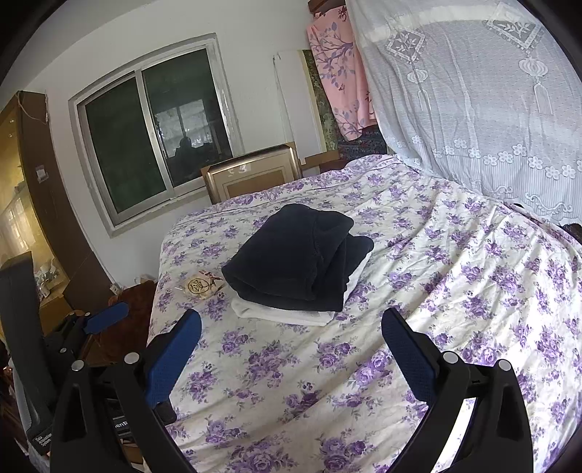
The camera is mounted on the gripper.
Of the pair the spot at (452, 134) and the spot at (339, 341), the one farther out is the spot at (452, 134).
The camera depth at the spot at (311, 386) is 22.6 centimeters.
Along the camera's viewing axis, the spot at (131, 217) is 135.0 centimeters out.
As the crow flies, the spot at (452, 134) to the spot at (427, 386) is 78.5 centimeters.
The spot at (201, 89) is farther from the camera than the spot at (283, 379) by 92.7 centimeters.
As far as I can tell, the spot at (427, 386) is 6.0 centimeters from the camera.
